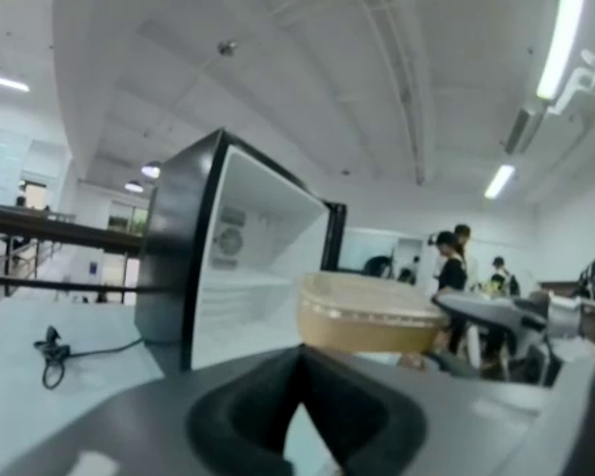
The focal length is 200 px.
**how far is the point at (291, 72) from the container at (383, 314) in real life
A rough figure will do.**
2.9 meters

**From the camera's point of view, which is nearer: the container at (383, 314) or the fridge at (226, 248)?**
the container

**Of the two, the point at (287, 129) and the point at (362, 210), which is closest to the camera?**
the point at (287, 129)

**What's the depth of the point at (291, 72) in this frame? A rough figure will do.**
2.1 meters

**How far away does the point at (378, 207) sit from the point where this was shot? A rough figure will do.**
4.6 meters

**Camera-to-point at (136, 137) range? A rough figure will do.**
3.2 meters

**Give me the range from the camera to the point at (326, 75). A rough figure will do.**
2.1 meters

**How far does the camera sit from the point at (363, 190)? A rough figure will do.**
4.8 meters

